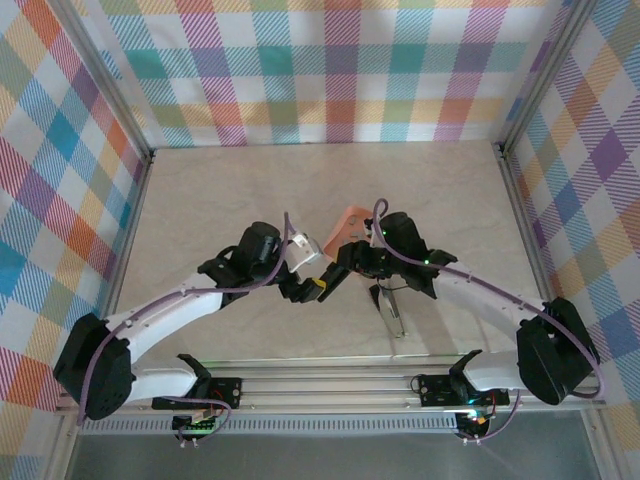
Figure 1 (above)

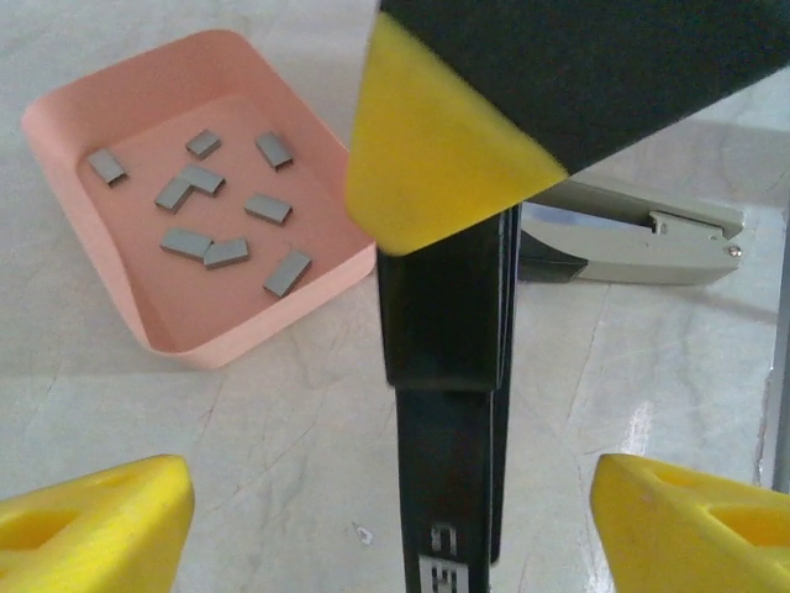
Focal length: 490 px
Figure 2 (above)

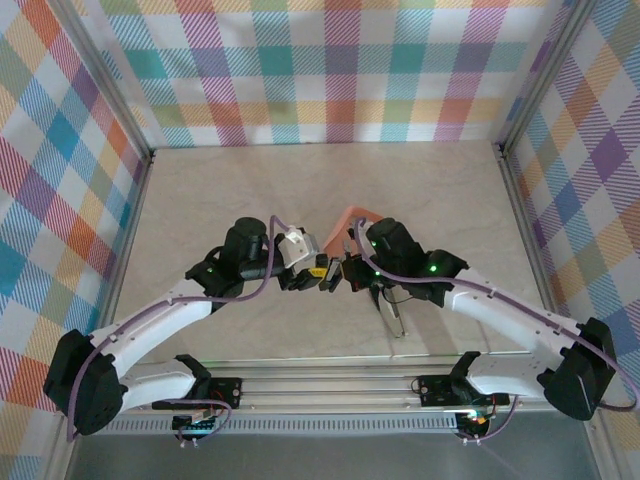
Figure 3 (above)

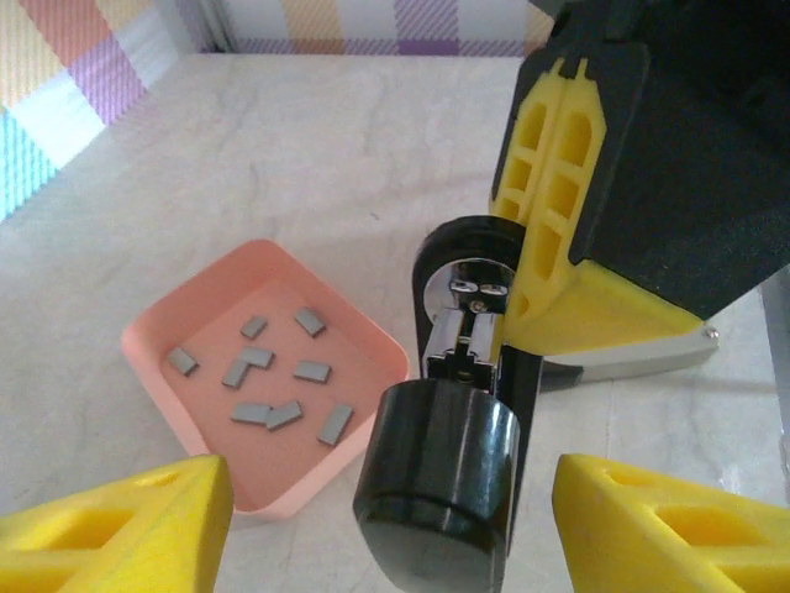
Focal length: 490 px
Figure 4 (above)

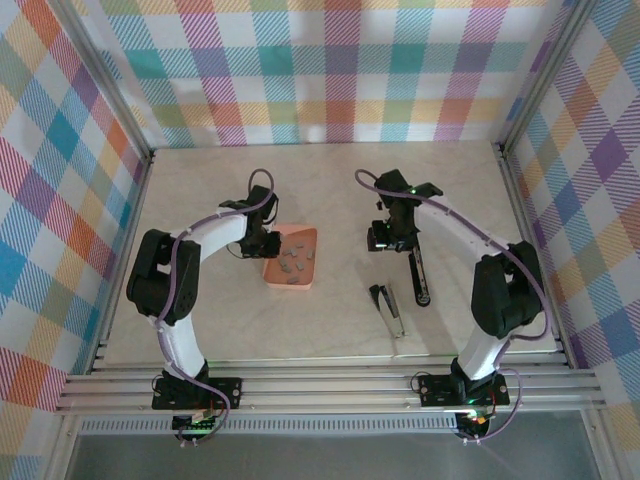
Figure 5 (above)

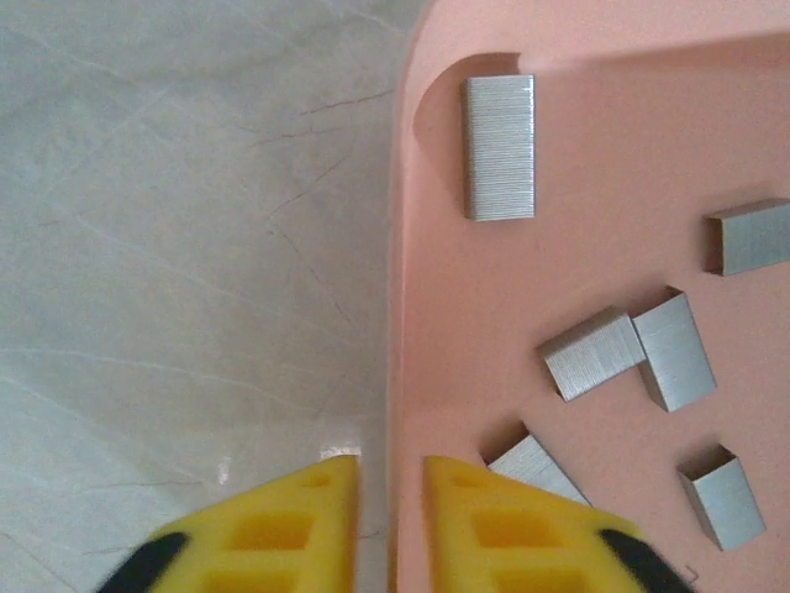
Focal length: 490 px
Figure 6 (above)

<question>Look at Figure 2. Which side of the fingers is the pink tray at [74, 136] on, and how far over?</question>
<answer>Should be 0.18 m to the left.</answer>
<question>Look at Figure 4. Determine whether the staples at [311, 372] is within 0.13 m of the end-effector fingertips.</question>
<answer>No.</answer>
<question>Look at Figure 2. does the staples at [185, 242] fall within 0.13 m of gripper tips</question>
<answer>No.</answer>
